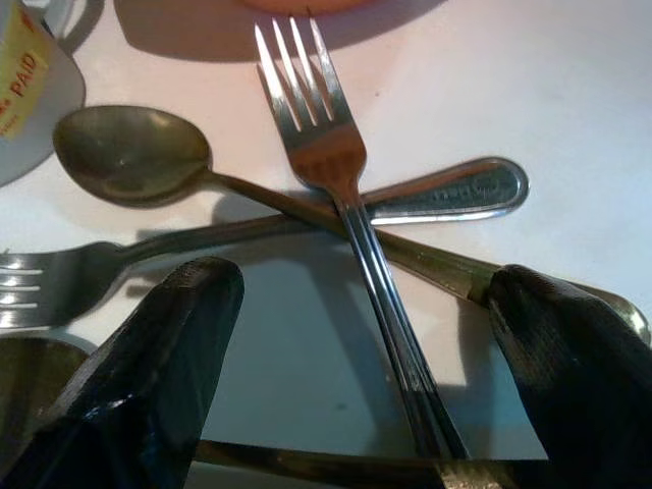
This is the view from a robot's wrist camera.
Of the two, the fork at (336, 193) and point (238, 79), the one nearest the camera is the fork at (336, 193).
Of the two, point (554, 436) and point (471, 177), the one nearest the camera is point (554, 436).
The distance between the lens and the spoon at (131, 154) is 14.3 cm.
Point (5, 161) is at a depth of 13.2 cm.
